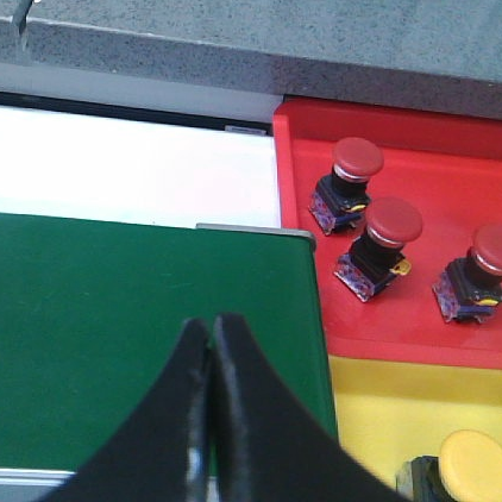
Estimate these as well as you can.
> If the gripper must move toward the yellow button at pixel <478, 472>, should it shift right or left in this view?
right
> If the robot turns its camera a little to the left, does the yellow tray at pixel <399, 409> move toward the middle of the view?
no
